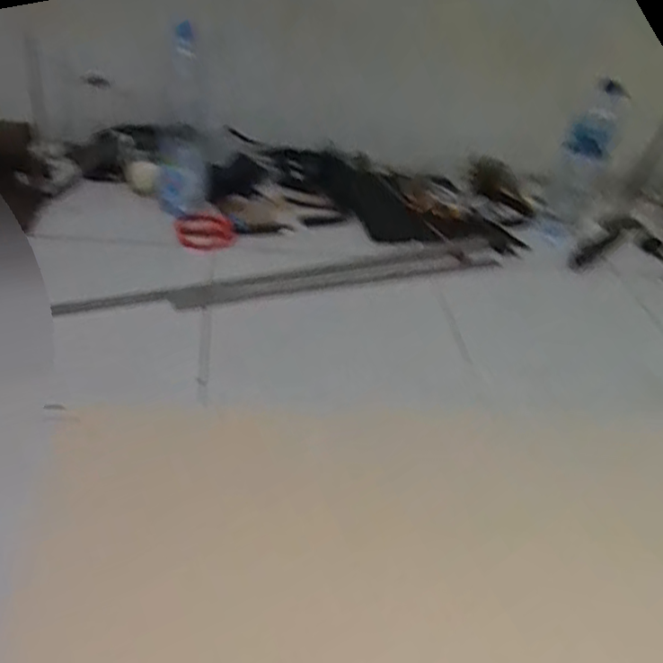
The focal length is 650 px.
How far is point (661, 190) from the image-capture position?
54.05 inches

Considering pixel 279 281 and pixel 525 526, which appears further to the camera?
pixel 279 281

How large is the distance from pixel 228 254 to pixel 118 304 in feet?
0.96

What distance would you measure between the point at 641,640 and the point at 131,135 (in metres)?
1.10

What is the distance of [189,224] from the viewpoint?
3.545 ft

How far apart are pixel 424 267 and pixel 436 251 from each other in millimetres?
57

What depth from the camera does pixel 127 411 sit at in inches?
30.00

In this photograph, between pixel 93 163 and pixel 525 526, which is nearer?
pixel 525 526

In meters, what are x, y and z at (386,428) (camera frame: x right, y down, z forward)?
(0.073, 0.128, 0.856)

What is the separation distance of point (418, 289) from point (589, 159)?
458mm

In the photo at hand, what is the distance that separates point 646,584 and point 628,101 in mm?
855

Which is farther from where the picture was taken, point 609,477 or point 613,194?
point 613,194

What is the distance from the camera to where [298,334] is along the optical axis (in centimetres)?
101.0

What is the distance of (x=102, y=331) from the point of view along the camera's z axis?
0.90 metres

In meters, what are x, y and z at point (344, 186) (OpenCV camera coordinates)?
(0.028, -0.313, 1.402)

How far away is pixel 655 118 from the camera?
1.26 meters

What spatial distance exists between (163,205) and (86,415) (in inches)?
20.89

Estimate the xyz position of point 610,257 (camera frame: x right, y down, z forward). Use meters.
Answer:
(0.555, -0.148, 1.292)

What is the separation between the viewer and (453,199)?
1410 mm

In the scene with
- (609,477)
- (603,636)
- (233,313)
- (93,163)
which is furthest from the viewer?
(93,163)

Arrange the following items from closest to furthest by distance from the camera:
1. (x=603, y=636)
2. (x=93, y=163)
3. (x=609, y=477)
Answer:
(x=603, y=636) < (x=609, y=477) < (x=93, y=163)

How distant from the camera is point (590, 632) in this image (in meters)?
0.80

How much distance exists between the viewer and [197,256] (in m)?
1.15
